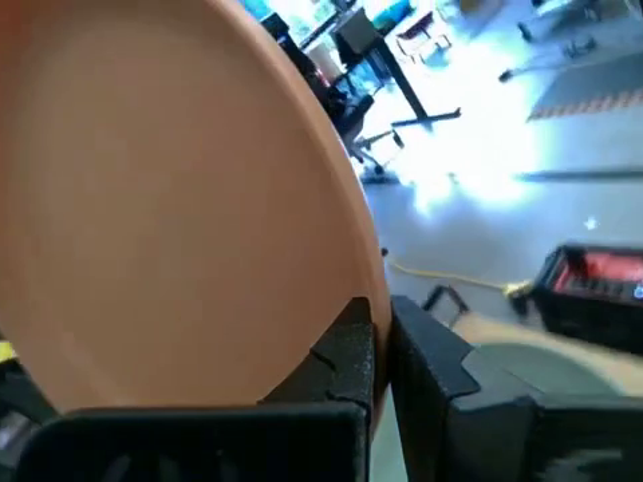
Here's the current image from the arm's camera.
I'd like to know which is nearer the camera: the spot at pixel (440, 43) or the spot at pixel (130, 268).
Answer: The spot at pixel (130, 268)
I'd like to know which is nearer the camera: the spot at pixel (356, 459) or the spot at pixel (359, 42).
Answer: The spot at pixel (356, 459)
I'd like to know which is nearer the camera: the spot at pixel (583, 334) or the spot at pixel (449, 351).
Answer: The spot at pixel (449, 351)
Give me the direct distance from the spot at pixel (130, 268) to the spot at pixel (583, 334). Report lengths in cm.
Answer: 117.6 cm
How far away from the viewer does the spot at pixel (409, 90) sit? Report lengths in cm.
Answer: 331.6 cm
